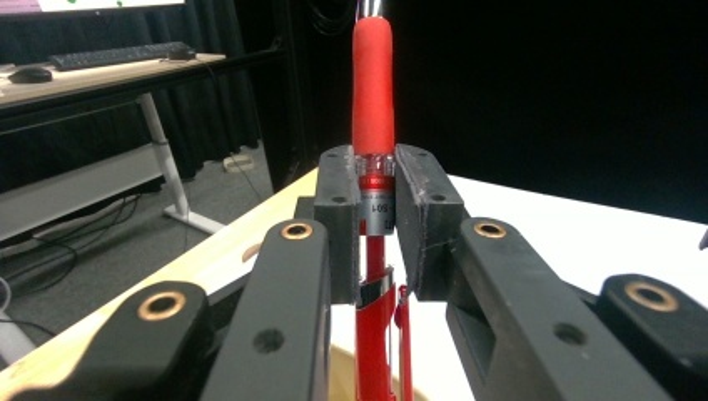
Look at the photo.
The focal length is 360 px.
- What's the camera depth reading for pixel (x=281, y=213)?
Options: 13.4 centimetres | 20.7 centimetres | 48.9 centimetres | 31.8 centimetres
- 48.9 centimetres
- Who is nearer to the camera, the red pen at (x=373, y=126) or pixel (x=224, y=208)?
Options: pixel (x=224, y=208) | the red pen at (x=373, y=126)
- the red pen at (x=373, y=126)
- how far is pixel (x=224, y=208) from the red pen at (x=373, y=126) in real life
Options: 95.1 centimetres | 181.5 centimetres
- 181.5 centimetres
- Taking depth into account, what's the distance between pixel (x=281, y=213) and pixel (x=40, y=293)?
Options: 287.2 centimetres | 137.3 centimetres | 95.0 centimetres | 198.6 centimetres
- 137.3 centimetres
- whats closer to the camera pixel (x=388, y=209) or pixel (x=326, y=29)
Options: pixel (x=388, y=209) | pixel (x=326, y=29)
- pixel (x=388, y=209)
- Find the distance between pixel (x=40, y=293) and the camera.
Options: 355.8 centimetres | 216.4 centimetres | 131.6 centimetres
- 131.6 centimetres
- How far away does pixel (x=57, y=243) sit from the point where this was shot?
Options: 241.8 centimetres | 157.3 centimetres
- 157.3 centimetres
